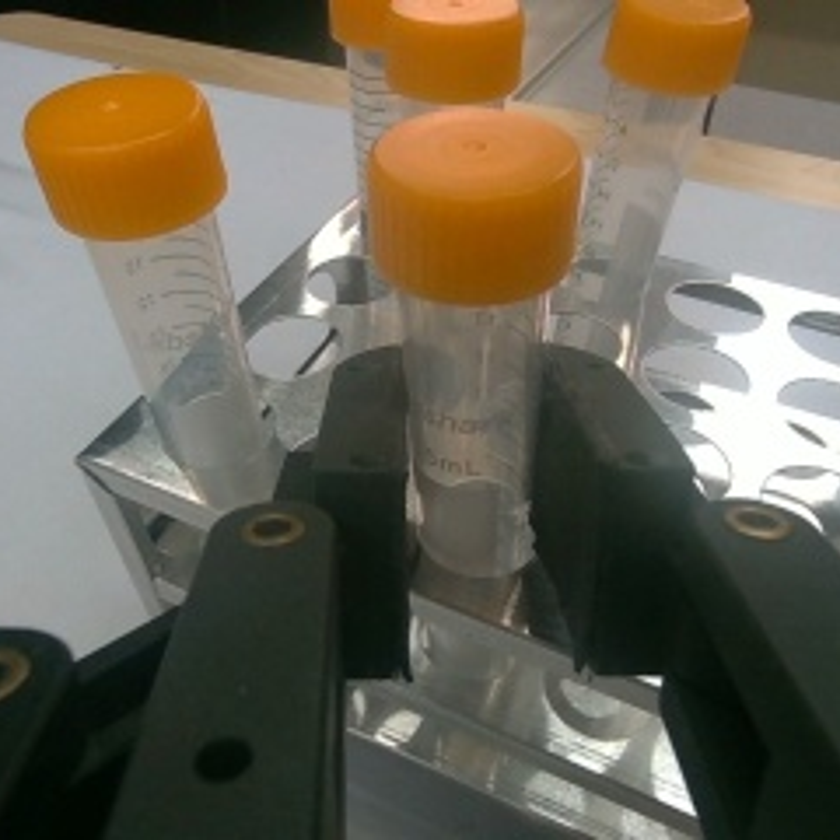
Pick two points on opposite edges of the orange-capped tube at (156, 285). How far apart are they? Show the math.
Physical size: about 6.0 cm
Opposite edges: (105, 79), (212, 506)
Apparent size = sqrt((212 - 105)^2 + (506 - 79)^2) = 440 px
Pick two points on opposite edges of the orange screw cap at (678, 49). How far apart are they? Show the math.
Physical size: about 2.1 cm
Opposite edges: (607, 49), (743, 49)
Apparent size = 743 - 607 = 136 px
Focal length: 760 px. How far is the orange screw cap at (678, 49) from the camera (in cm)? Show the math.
Depth = focal length * physical size / apparent size = 760 * 2.1 / 136 = 11.7 cm
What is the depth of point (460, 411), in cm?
8.3
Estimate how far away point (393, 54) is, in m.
0.114
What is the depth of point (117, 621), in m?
0.183
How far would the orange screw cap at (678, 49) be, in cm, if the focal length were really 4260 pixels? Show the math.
Depth = focal length * physical size / apparent size = 4260 * 2.1 / 136 = 65.8 cm
